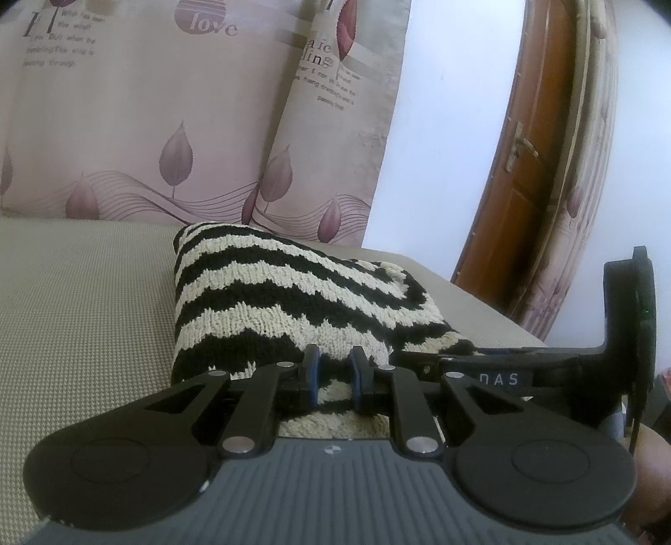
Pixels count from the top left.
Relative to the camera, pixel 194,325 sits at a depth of 14 cm.
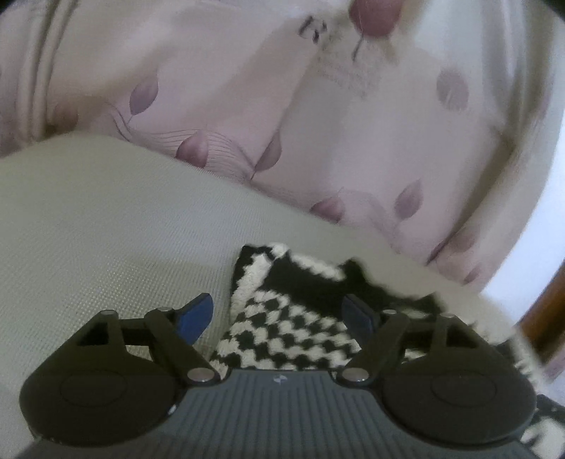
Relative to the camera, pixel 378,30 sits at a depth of 25 cm.
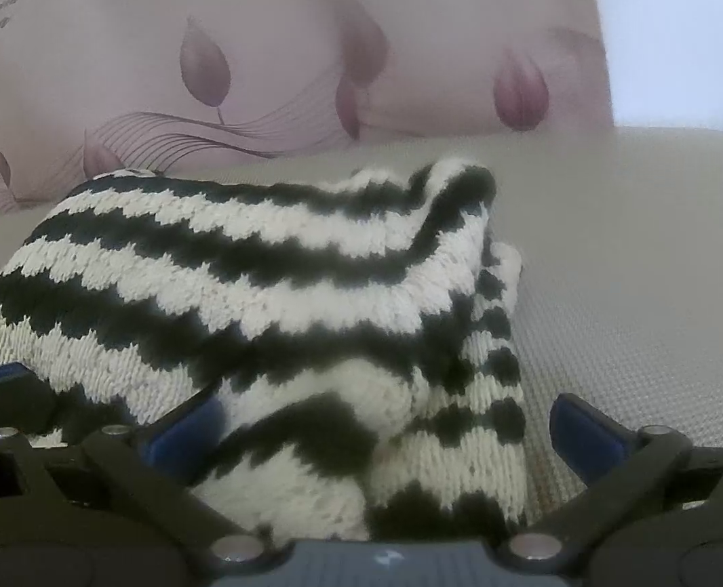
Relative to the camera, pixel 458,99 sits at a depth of 43 cm.
